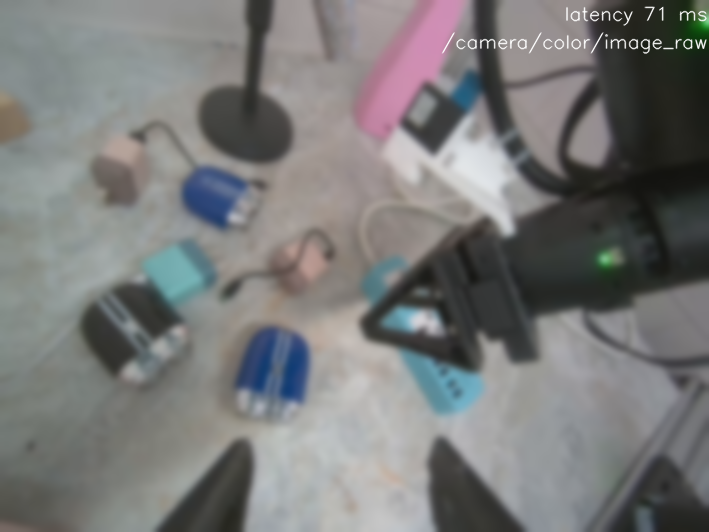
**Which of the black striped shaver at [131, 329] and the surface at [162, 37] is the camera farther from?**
The surface at [162, 37]

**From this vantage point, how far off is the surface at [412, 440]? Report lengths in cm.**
27.2 cm

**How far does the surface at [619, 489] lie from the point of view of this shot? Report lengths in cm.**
34.3 cm

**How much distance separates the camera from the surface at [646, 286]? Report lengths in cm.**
15.2 cm

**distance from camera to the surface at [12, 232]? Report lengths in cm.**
22.1 cm

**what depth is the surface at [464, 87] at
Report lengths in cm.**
18.5 cm

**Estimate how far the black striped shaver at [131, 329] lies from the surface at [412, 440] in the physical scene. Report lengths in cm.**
24.9 cm

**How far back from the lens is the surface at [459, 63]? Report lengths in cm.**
70.5 cm

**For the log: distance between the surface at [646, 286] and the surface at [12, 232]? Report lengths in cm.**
41.7 cm

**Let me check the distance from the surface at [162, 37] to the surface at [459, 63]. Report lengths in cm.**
59.7 cm

